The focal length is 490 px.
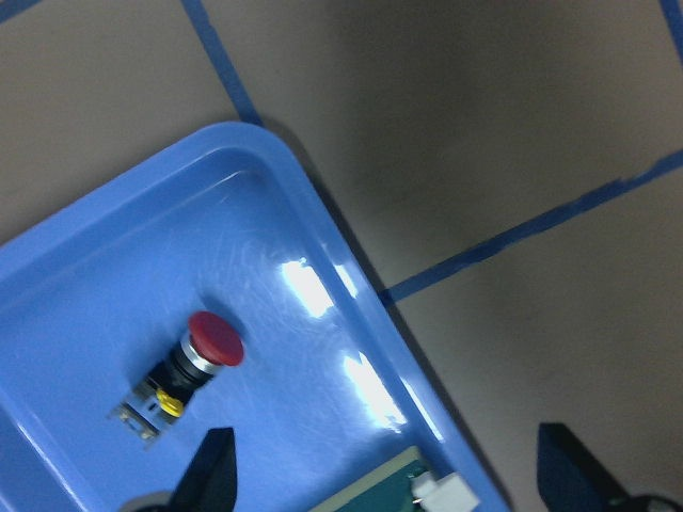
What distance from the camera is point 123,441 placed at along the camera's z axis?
314 millimetres

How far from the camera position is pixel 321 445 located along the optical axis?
1.035 ft

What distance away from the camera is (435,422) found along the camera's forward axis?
281 millimetres

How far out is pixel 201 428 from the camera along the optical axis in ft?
1.029

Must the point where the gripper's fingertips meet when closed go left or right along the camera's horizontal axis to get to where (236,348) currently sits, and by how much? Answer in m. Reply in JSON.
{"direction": "left", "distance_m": 0.075}

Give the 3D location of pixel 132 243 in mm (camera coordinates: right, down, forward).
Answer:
(-125, -8, 293)

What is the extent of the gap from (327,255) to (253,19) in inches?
5.37

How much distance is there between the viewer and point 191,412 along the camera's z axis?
0.312 metres

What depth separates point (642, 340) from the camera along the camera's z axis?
30.8 centimetres

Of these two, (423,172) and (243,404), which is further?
(243,404)

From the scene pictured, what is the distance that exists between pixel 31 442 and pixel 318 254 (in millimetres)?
220

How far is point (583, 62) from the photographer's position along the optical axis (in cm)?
27.8

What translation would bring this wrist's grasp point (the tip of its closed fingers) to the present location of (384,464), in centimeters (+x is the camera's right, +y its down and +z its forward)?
(1.3, 7.4, 15.4)

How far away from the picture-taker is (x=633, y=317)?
305 millimetres

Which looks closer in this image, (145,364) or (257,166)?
(257,166)

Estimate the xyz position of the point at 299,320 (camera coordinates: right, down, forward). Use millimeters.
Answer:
(-27, 38, 302)

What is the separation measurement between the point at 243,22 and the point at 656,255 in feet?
0.910

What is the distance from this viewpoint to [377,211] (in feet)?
0.959

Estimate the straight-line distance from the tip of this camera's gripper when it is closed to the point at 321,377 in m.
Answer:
0.151

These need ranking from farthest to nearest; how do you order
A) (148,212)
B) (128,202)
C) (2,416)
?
(2,416) > (148,212) > (128,202)

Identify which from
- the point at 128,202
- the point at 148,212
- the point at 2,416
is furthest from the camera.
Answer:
the point at 2,416

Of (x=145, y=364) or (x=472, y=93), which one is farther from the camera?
(x=145, y=364)

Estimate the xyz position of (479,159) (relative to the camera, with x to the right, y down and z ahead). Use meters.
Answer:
(0.079, -0.057, 0.288)

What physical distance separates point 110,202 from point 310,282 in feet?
0.385

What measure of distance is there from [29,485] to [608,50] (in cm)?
42.6

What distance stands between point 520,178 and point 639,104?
0.079 meters

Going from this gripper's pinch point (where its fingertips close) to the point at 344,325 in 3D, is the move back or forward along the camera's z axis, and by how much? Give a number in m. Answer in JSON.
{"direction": "forward", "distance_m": 0.142}
